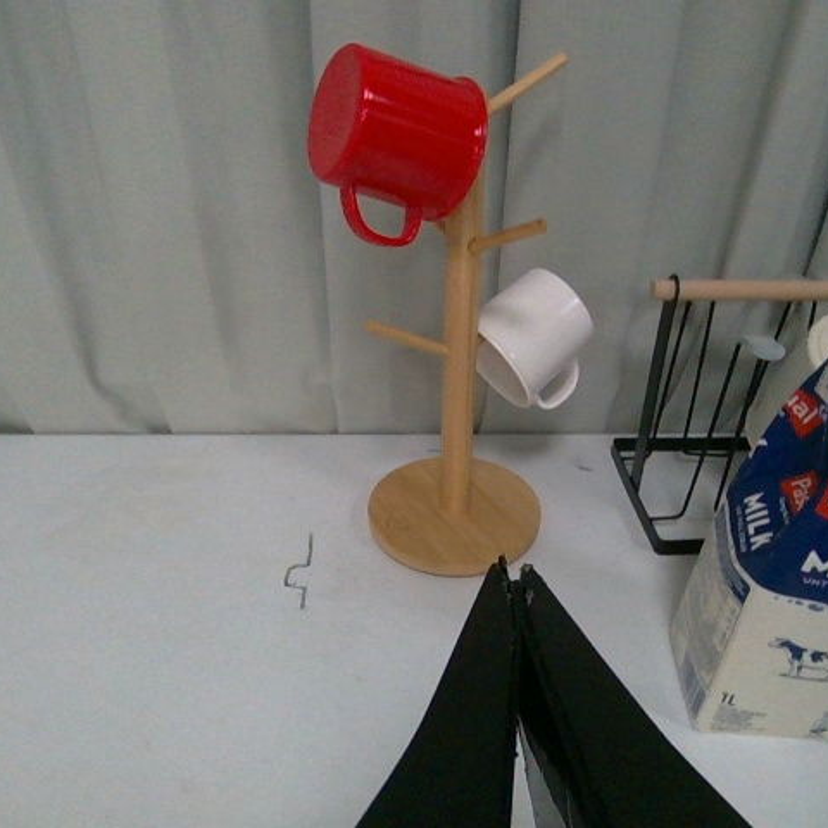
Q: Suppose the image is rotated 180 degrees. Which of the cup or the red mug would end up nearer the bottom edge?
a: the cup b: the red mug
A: b
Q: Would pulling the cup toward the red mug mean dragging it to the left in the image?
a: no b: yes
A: b
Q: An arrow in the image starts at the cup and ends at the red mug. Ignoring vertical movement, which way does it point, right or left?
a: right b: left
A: b
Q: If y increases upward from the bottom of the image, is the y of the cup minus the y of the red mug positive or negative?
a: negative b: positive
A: a
